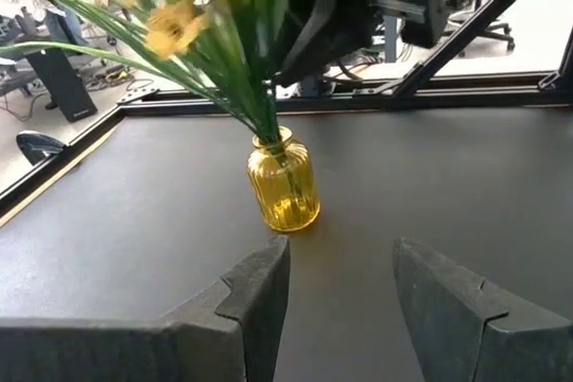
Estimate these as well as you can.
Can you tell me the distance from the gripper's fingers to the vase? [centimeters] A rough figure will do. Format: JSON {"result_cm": 20}
